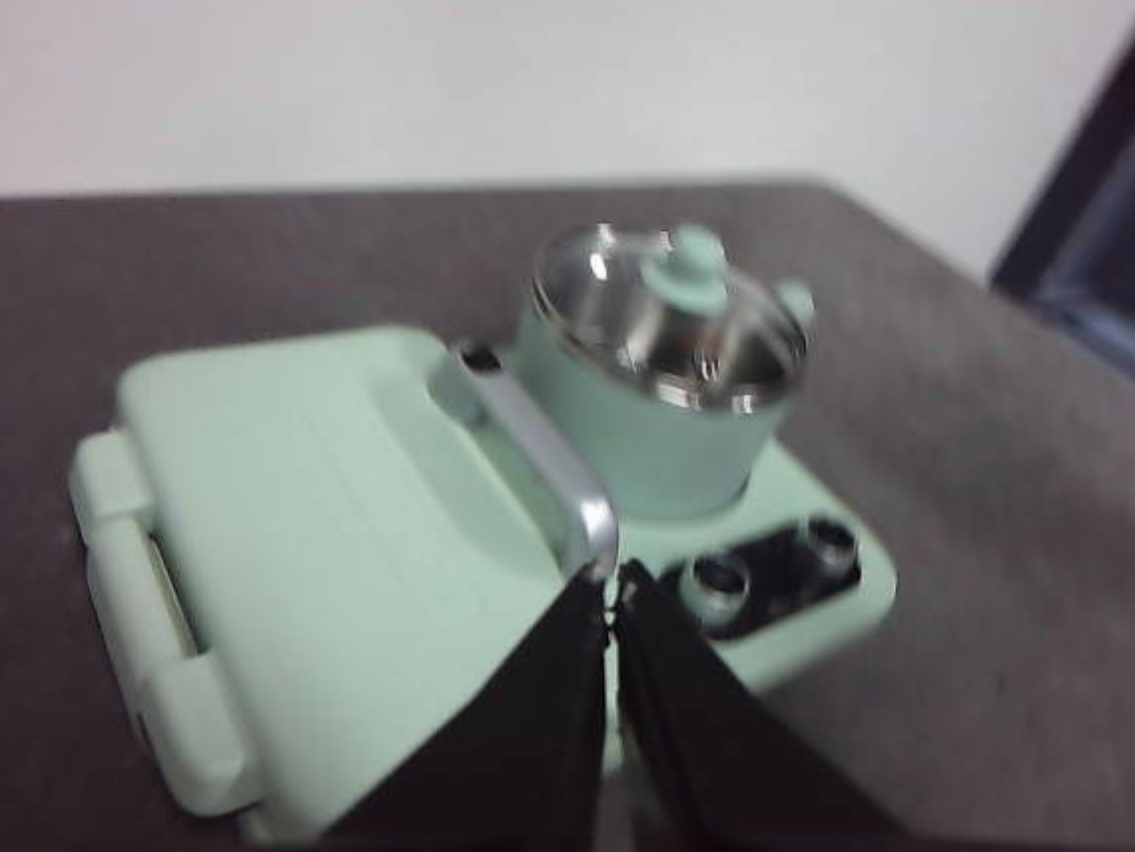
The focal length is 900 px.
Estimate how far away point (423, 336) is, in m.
0.504
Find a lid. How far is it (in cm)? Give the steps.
Position in the image: (651, 308)
Opposite edges: (547, 247), (801, 373)
Apparent span = sqrt((801 - 547)**2 + (373 - 247)**2) = 284 px
True span ~ 15.6 cm
Distance = focal length * true span / apparent span = 900 * 15.6 / 284 = 49.4 cm
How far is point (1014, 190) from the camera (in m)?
1.563
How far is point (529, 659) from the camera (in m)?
0.094
